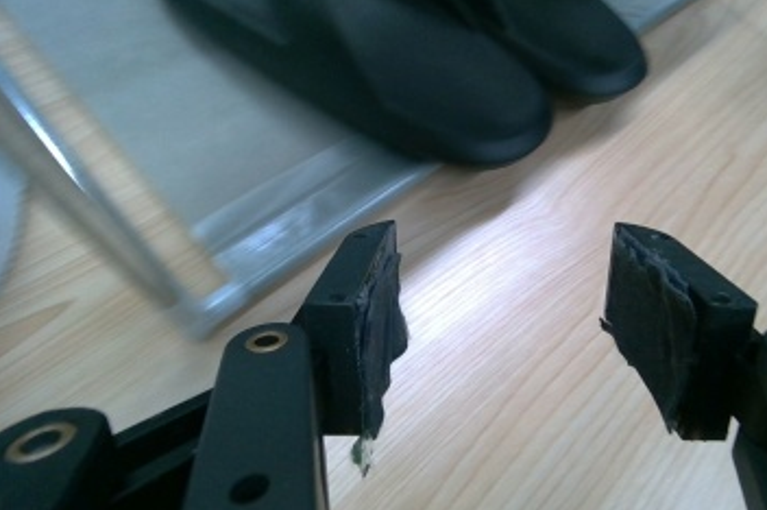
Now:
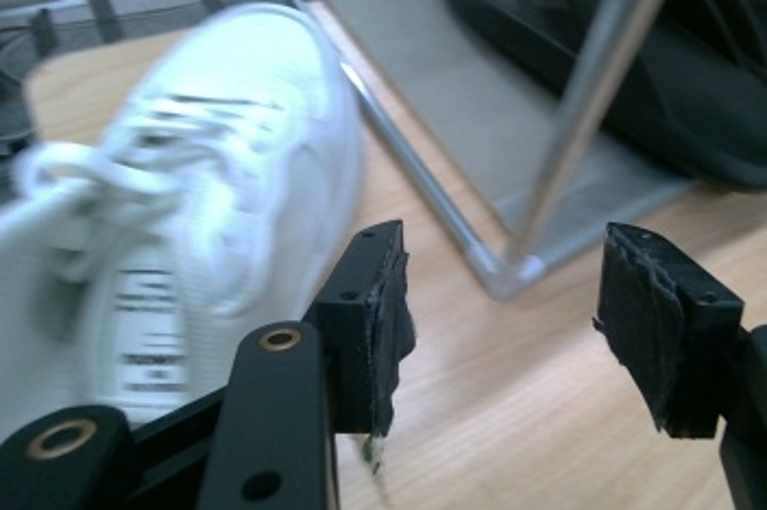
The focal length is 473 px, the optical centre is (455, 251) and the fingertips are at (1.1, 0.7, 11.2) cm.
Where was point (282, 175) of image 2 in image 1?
out of view
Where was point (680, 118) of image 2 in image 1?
[398, 98]
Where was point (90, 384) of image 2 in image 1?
out of view
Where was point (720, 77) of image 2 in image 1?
[451, 45]
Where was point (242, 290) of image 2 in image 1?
out of view
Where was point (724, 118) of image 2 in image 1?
[450, 92]
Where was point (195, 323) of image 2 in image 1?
out of view
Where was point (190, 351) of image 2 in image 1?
out of view
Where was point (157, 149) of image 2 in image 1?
out of view
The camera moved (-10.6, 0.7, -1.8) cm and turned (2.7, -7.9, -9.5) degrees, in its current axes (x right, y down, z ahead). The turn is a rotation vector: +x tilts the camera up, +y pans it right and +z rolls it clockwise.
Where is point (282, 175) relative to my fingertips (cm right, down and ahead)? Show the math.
Match in image 1: out of view, so can't triangulate
Estimated depth ≈ 16.3 cm
Right of the camera = (x - centre x) × depth / focal length = (282 - 455) × 16.3 / 473 = -6.0 cm
Down from the camera = (y - centre y) × depth / focal length = (175 - 251) × 16.3 / 473 = -2.6 cm
Offset = (right, down, depth) - fingertips = (-6.0, -2.6, 16.3) - (1.1, 0.7, 11.2) = (-7.1, -3.3, 5.1) cm
Would closing now pinch that exact spot? no
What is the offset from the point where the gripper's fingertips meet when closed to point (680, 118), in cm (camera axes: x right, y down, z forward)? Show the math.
Match in image 1: (398, 98)
Lens distortion: small
Corrected for the turn = (398, 98) rotated by (-2.7, 7.9, 9.5) degrees = (487, 121)
Parallax in x = 487 - 680 = -193 px
Pixels from centre = 487 - 455 = 32 px
Depth = (focal length × move right - pixels from centre × move ahead) / parallax = (473 × (-10.6) - 32 × (-1.8)) / (-193) = (-5013.8 - (-57.6)) / (-193) = -4956.2 / (-193) = 25.7 cm
Right of the camera = (x - centre x) × depth / focal length = (680 - 455) × 25.7 / 473 = 12.2 cm
Down from the camera = (y - centre y) × depth / focal length = (118 - 251) × 25.7 / 473 = -7.2 cm
Offset = (right, down, depth) - fingertips = (12.2, -7.2, 25.7) - (1.1, 0.7, 11.2) = (11.1, -7.9, 14.5) cm
Would closing now pinch that exact spot? no
